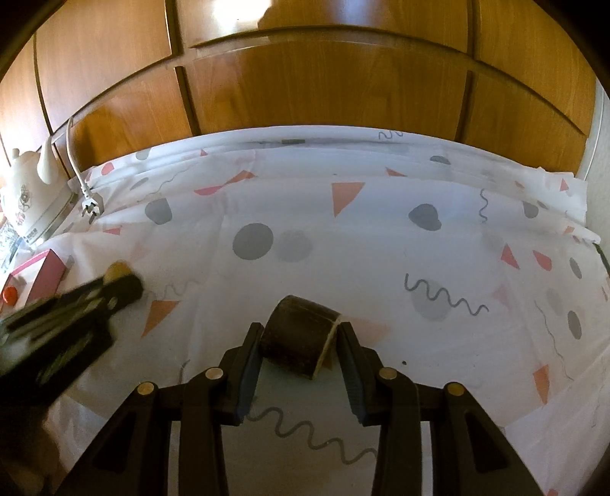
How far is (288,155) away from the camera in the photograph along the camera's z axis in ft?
0.797

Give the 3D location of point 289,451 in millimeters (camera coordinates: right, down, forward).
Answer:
(-5, 86, 85)

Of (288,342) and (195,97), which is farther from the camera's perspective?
(195,97)

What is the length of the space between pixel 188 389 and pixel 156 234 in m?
0.159

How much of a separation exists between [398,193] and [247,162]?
6.53 inches

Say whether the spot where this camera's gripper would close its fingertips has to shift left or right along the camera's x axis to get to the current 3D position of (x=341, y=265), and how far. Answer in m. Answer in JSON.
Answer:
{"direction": "right", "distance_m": 0.026}

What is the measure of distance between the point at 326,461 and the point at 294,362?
53mm

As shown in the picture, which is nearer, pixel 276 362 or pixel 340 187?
pixel 276 362

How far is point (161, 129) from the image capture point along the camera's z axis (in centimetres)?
26.7

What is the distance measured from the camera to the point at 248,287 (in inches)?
5.69

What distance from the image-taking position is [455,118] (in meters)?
0.225

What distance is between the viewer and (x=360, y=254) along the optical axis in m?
0.156

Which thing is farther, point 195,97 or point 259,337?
point 195,97

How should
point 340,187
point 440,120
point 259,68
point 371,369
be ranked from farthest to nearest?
1. point 440,120
2. point 259,68
3. point 340,187
4. point 371,369

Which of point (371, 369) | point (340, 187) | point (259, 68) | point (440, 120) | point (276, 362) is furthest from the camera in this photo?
point (440, 120)

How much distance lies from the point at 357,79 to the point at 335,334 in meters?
0.287

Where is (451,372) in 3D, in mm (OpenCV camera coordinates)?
(84, 59, 100)

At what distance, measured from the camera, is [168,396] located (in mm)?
67

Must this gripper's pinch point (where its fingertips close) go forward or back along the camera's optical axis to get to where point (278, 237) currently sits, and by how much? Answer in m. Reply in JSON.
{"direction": "forward", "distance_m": 0.038}

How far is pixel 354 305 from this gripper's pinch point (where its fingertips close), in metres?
0.034

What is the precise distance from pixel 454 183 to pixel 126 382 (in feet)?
0.926

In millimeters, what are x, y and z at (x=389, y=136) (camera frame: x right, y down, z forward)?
(112, -162, 246)

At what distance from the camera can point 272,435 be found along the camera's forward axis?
0.296 feet

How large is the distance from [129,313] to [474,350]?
8.93 inches

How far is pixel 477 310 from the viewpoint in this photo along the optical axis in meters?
0.122

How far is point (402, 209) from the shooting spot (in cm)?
17.1

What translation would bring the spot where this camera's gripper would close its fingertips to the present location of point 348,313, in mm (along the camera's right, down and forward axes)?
(27, -10, 1)
